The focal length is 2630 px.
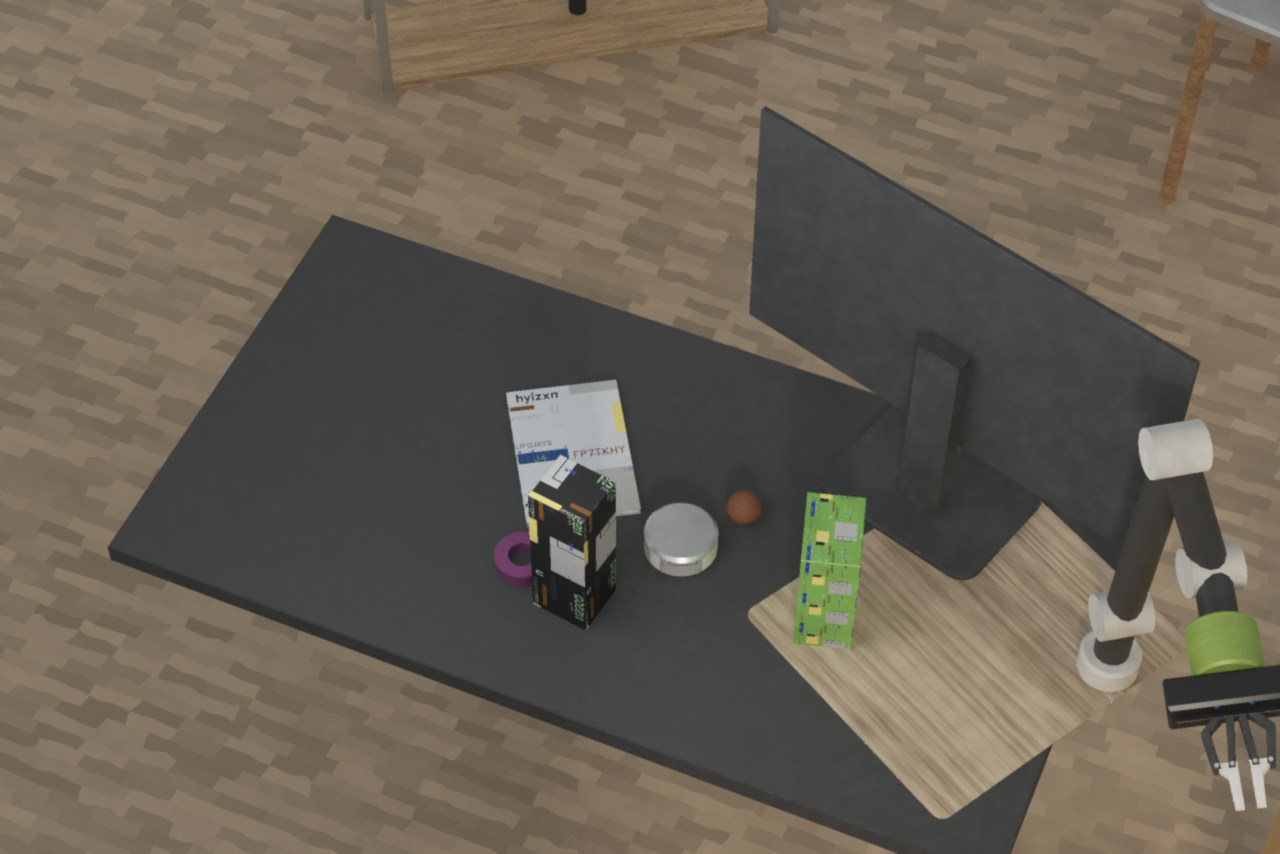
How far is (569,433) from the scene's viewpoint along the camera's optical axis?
3.12m

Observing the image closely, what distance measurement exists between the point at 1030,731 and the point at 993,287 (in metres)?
0.50

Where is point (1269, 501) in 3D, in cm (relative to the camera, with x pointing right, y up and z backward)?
(98.0, -11.6, -408.9)

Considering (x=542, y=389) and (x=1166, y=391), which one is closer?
(x=1166, y=391)

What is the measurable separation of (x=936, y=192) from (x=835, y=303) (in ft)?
5.18

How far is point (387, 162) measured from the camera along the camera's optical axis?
14.841 feet

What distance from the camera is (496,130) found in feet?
15.00

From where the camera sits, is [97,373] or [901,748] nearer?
[901,748]

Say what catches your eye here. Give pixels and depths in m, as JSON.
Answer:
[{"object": "book", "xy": [574, 435], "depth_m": 3.117}]

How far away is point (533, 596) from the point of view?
2.97m

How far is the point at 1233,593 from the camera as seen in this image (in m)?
2.66

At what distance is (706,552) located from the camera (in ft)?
9.79

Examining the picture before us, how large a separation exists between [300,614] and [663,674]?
0.42 m

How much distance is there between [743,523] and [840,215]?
400mm

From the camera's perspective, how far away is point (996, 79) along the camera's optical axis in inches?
183.24

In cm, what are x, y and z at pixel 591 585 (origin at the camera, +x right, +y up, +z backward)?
(-5.4, -17.5, -290.7)

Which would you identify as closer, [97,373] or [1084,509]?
[1084,509]

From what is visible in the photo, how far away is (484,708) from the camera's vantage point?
12.637ft
